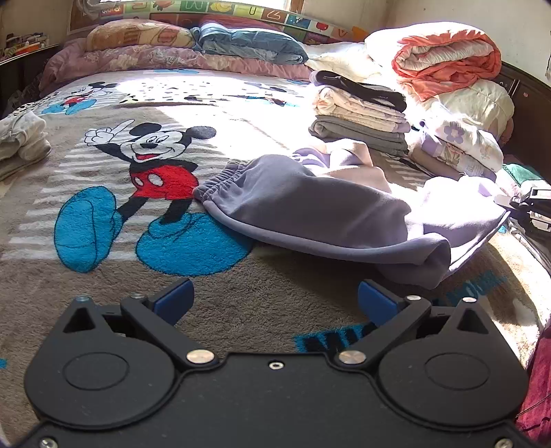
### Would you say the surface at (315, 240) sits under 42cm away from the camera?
Yes.

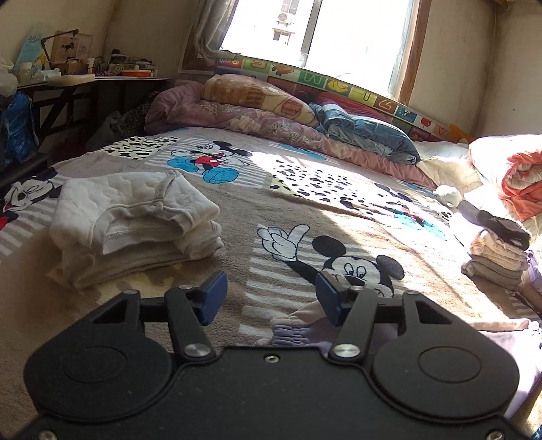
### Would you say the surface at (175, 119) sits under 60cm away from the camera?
No.

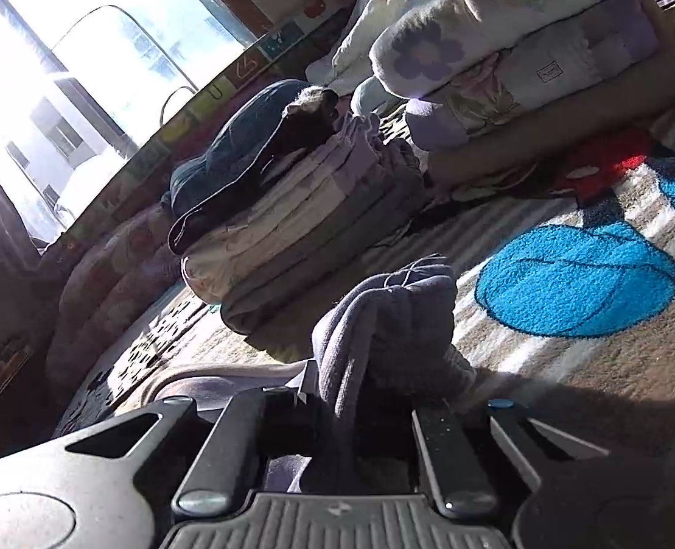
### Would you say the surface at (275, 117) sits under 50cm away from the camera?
No.

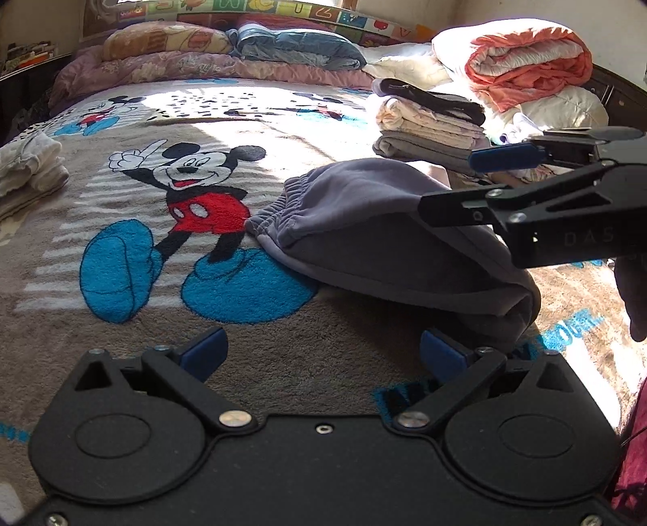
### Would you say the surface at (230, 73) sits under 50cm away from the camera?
No.

